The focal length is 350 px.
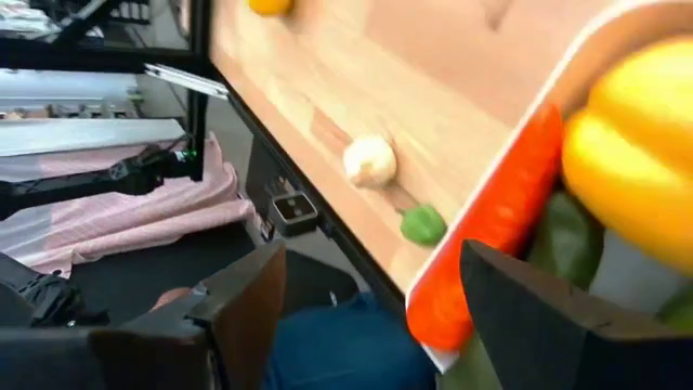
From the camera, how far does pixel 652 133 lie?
0.106 metres

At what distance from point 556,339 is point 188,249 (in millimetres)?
2939

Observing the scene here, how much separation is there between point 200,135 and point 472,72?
740 mm

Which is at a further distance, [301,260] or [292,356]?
[301,260]

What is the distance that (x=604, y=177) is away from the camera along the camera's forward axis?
0.121 metres

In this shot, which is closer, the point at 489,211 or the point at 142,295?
the point at 489,211

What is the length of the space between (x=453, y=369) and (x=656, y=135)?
0.445ft

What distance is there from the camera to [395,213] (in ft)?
1.089

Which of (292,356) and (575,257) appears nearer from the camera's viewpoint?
(575,257)

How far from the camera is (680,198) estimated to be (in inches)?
4.21

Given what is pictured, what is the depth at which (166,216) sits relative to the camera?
2.796 meters

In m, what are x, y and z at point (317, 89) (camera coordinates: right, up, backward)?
(-0.033, 0.124, -0.407)

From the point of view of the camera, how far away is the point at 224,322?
61 mm

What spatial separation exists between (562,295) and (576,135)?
3.44 inches

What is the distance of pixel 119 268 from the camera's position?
8.089 feet

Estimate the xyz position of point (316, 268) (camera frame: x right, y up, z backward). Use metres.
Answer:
(-0.070, -0.173, -0.844)

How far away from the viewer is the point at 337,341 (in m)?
0.697
